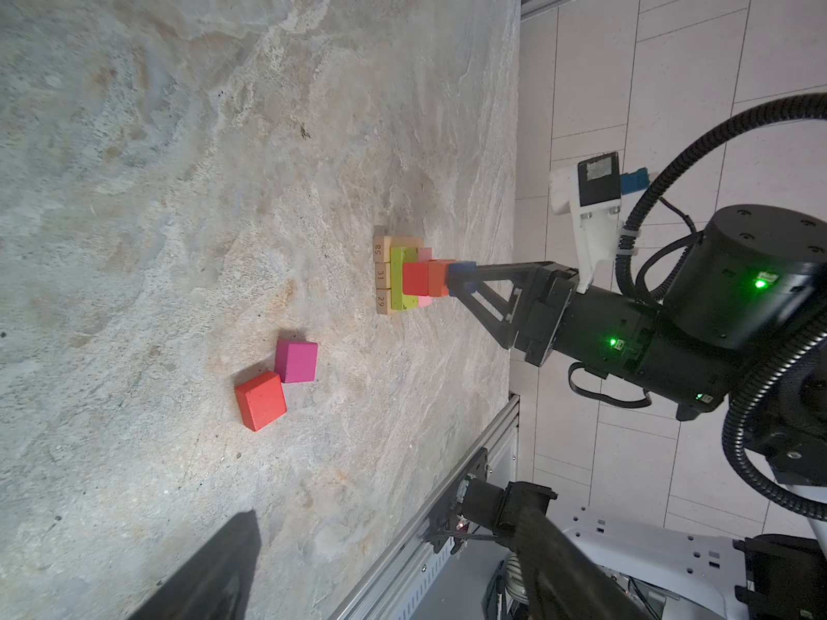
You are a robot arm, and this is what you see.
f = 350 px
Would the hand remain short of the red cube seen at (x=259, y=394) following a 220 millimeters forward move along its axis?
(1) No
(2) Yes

1

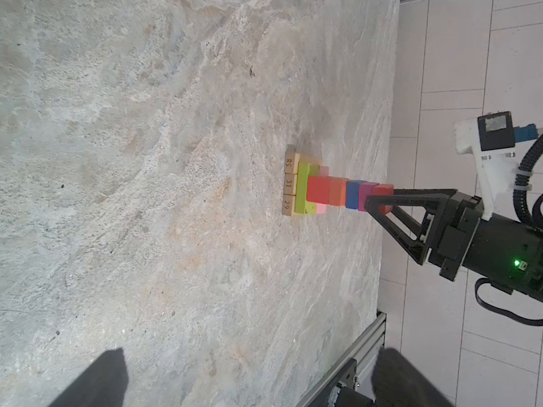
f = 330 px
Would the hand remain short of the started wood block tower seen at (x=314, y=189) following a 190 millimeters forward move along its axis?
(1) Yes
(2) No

1

